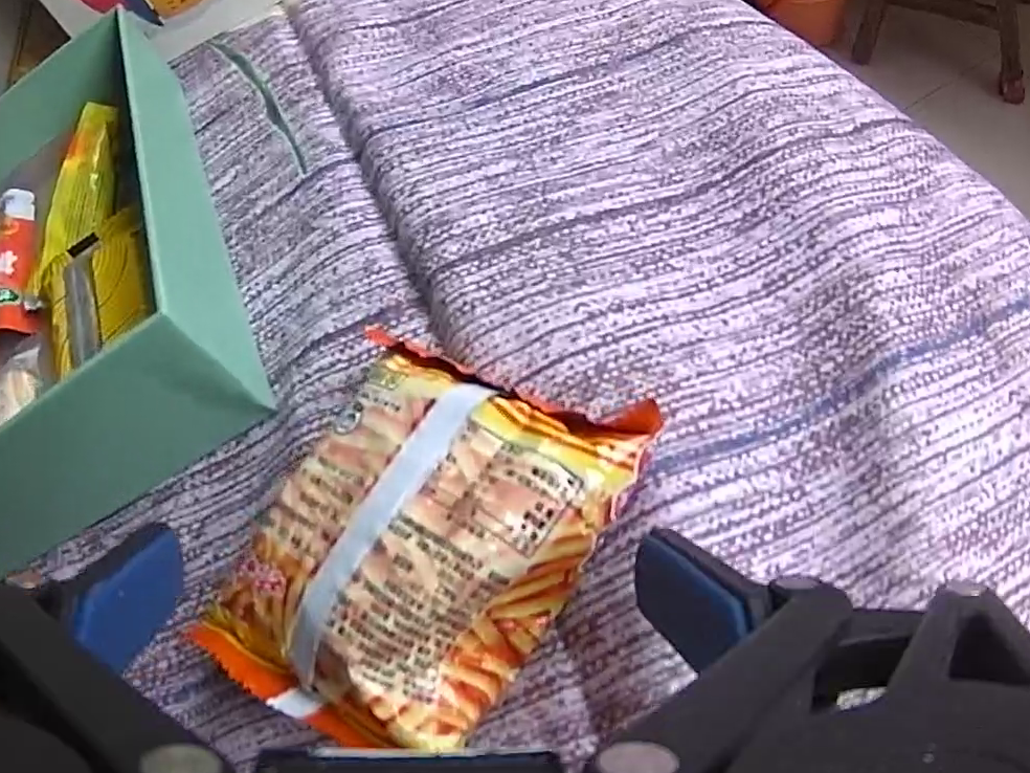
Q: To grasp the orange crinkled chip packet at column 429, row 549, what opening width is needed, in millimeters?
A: About 72 millimeters
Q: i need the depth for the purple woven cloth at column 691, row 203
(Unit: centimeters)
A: About 23.2 centimeters
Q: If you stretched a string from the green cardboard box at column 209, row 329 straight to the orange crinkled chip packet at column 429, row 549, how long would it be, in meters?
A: About 0.100 meters
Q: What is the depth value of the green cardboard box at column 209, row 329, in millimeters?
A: About 222 millimeters
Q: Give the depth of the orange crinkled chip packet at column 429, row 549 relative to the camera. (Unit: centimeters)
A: About 16.0 centimeters
